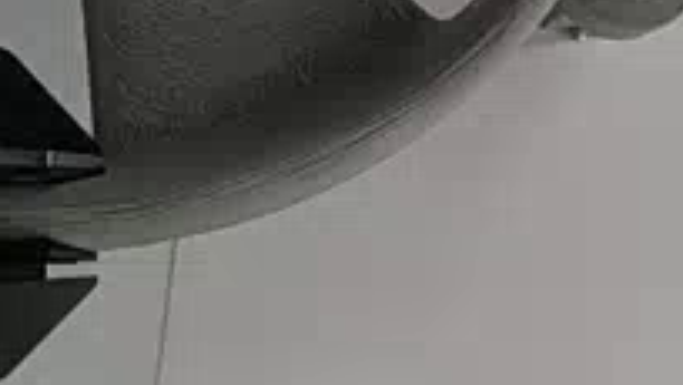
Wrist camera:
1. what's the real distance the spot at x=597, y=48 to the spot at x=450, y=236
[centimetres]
13.5 centimetres
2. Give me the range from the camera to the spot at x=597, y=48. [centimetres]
39.9 centimetres
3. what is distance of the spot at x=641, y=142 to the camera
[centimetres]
39.8 centimetres
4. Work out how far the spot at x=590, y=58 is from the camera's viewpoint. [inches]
15.7 inches
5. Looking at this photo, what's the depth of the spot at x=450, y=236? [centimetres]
39.1 centimetres
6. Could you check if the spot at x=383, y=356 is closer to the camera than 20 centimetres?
nope
